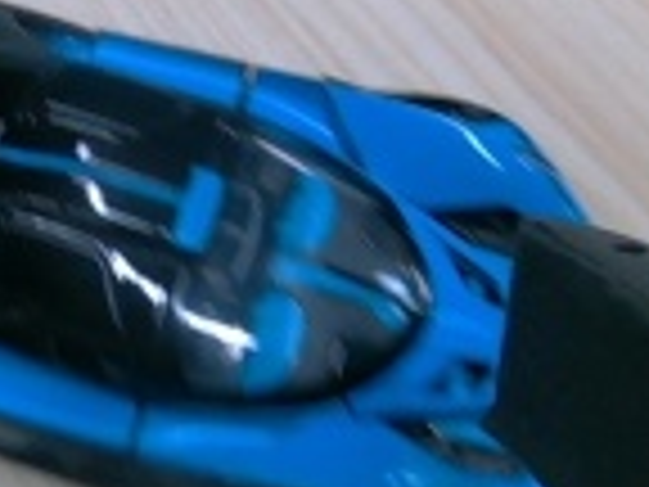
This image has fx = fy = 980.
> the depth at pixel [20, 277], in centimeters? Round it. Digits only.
12
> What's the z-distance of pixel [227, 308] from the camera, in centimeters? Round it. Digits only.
13
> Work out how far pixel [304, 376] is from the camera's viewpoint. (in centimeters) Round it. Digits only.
13
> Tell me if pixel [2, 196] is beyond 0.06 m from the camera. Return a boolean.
true
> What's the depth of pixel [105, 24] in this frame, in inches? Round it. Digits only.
7
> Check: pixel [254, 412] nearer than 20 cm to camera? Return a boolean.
true
